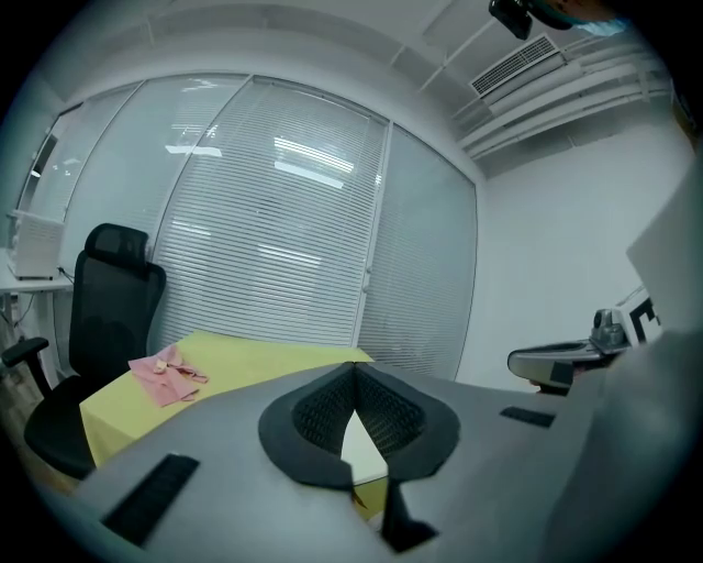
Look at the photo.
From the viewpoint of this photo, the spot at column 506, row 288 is 43.2 inches away.
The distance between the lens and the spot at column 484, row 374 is 41.3 inches.
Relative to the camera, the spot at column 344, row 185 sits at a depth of 32.7 inches.
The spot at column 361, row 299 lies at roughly 33.7 inches from the camera.
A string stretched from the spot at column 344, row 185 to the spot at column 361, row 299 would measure 24.7 inches.
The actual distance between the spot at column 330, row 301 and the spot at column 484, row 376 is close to 55.5 inches.
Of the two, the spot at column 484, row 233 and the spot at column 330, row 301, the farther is the spot at column 484, row 233.
